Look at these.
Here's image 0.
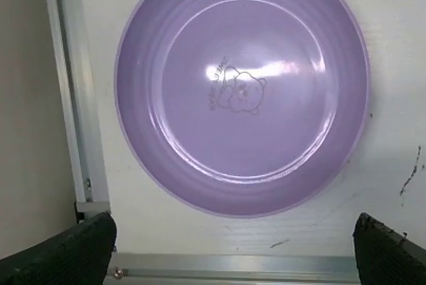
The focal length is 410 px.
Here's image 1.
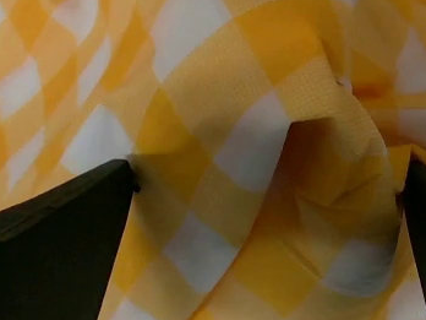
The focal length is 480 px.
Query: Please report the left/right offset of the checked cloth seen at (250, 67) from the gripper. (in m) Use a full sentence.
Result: The left/right displacement of the checked cloth seen at (250, 67) relative to the tool tip is 0.004 m to the left.
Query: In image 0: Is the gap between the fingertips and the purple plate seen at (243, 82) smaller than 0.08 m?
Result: no
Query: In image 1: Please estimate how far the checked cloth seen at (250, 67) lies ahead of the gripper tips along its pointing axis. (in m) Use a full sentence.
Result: Counting only the direction the gripper points, the checked cloth seen at (250, 67) is ahead of the jaw tips by 0.014 m.
